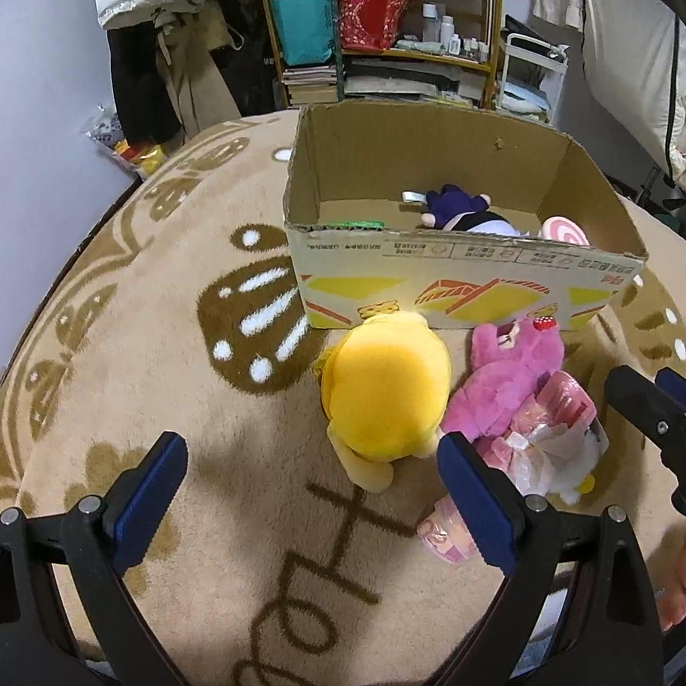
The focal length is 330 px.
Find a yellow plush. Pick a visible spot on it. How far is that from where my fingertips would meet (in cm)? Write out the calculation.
Where the fingertips would meet: at (312, 430), depth ≈ 13.1 cm
Yellow plush: at (386, 377), depth ≈ 18.2 cm
Ahead = object depth - fingertip depth = 18.2 - 13.1 = 5.1 cm
Right of the fingertips ≈ 4.2 cm
Down from the fingertips ≈ -1.6 cm
Straight-line distance = √(ahead² + right² + down²) = √(5.1² + 4.2² + (-1.6)²) = 6.8 cm
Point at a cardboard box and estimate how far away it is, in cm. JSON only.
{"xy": [356, 155], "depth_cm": 24.2}
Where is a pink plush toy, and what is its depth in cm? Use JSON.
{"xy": [512, 360], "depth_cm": 18.1}
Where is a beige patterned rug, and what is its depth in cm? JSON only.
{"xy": [274, 572], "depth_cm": 17.0}
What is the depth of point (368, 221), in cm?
27.6
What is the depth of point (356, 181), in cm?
26.8
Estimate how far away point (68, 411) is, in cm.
22.9
